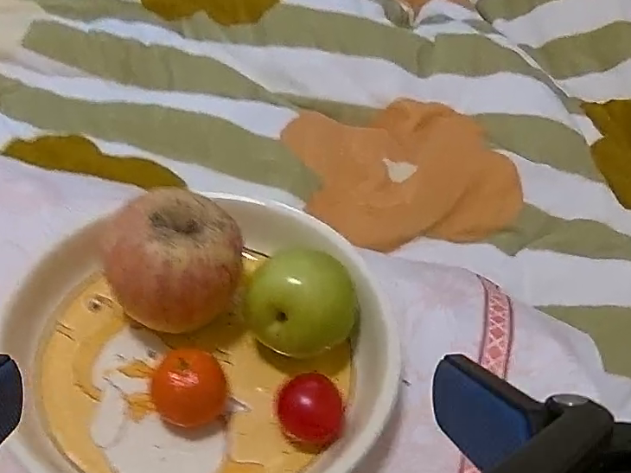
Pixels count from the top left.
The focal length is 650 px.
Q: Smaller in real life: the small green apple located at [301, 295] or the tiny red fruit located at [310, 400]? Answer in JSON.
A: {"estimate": "tiny red fruit"}
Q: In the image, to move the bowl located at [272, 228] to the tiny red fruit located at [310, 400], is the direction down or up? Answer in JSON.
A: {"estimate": "down"}
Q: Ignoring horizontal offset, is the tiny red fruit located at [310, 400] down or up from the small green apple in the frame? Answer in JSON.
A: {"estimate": "down"}
